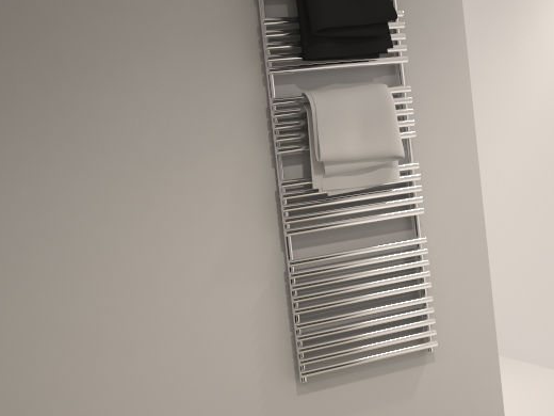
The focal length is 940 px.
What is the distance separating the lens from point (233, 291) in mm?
2675

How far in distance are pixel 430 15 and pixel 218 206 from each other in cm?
93

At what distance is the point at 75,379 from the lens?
8.15 feet

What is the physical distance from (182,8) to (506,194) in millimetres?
2813

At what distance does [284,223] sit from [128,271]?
47cm

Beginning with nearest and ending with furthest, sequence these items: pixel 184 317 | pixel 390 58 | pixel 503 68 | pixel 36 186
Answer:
pixel 36 186 < pixel 184 317 < pixel 390 58 < pixel 503 68

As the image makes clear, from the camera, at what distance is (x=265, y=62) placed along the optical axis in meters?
2.68

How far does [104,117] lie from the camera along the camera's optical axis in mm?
2496

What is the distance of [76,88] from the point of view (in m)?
2.46

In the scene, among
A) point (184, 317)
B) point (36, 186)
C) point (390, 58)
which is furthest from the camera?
point (390, 58)

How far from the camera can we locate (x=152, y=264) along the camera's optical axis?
2567 mm

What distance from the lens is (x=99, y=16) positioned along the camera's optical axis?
2481mm

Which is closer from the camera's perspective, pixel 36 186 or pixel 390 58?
pixel 36 186

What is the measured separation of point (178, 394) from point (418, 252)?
842 millimetres

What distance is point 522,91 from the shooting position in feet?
15.5

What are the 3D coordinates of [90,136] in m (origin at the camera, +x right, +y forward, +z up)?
(-0.49, 2.48, 0.19)

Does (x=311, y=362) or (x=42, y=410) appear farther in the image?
(x=311, y=362)

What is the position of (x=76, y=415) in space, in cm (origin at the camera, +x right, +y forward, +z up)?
(-53, 249, -54)

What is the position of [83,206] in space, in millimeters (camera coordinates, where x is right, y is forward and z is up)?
(-510, 2477, 4)

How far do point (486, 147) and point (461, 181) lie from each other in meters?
2.11

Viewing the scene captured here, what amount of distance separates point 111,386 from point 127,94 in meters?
0.78

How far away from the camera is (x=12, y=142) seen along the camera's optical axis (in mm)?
2390

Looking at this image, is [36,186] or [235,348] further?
[235,348]
